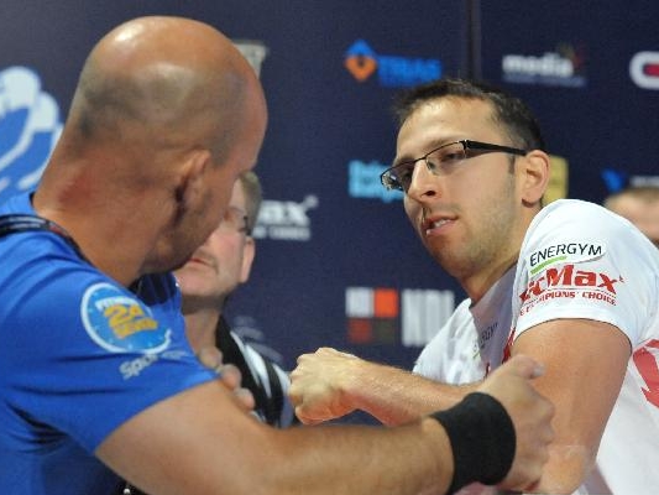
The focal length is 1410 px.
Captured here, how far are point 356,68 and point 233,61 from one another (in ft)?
9.17

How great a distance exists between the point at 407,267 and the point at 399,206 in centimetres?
19

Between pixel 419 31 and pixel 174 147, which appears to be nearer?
pixel 174 147

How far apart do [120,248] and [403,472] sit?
1.39ft

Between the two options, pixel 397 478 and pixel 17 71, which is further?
pixel 17 71

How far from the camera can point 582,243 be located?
2193 millimetres

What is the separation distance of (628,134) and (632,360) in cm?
244

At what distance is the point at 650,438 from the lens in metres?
2.13

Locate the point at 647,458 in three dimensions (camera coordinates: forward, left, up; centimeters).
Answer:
(211, -48, -32)

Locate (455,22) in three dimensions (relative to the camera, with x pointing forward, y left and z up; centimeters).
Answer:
(443, -40, 71)

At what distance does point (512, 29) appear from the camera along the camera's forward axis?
14.7ft

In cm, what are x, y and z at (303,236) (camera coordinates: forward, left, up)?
(423, 8, 3)

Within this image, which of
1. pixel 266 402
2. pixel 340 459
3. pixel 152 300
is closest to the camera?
pixel 340 459

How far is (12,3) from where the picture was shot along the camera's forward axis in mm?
4103

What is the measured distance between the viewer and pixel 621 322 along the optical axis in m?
2.10

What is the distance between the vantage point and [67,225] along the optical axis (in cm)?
155

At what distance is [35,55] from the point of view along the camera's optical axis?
13.4ft

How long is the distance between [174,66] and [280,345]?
2710mm

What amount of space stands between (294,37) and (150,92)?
2.84 metres

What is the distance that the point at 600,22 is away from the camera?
14.9 feet

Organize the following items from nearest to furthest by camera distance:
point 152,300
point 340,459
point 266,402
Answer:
point 340,459, point 152,300, point 266,402

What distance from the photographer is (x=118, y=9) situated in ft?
13.7

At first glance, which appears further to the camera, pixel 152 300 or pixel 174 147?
pixel 152 300
